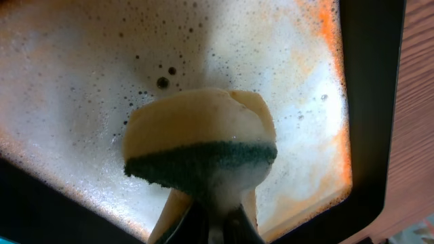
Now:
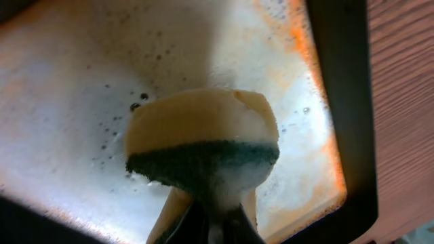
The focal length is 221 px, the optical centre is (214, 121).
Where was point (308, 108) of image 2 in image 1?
[326, 96]
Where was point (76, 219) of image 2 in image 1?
[90, 199]
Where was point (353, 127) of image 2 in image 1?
[370, 115]
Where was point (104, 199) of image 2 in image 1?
[120, 178]
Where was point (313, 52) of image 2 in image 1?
[338, 37]
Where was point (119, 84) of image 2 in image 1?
[150, 55]
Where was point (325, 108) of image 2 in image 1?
[343, 96]
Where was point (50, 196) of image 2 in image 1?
[67, 172]
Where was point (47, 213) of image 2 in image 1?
[63, 189]
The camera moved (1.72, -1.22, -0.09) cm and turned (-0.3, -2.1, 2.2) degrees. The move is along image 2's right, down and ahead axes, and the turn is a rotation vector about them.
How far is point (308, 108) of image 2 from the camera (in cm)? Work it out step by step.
Same point in image 1: (326, 96)
Lens distortion: small
With the camera's turn undone = (326, 96) rotated by (0.3, 2.1, -2.2) degrees = (335, 90)
Disparity in x = 335 - 308 = 27 px
Pixels from centre = 335 - 214 = 121 px
Depth = (focal length * move right - pixels from centre * move ahead) / disparity = (221 * 1.72 - 121 * (-0.09)) / 27 = (380.12 - (-10.89)) / 27 = 391.01 / 27 = 14.5 cm
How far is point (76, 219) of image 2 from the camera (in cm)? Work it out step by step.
Same point in image 1: (90, 199)
Lens distortion: small
With the camera's turn undone = (90, 199) rotated by (0.3, 2.1, -2.2) degrees = (104, 201)
Disparity in x = 104 - 76 = 28 px
Pixels from centre = 104 - 214 = -110 px
Depth = (focal length * move right - pixels from centre * move ahead) / disparity = (221 * 1.72 - (-110) * (-0.09)) / 28 = (380.12 - 9.9) / 28 = 370.22 / 28 = 13.2 cm
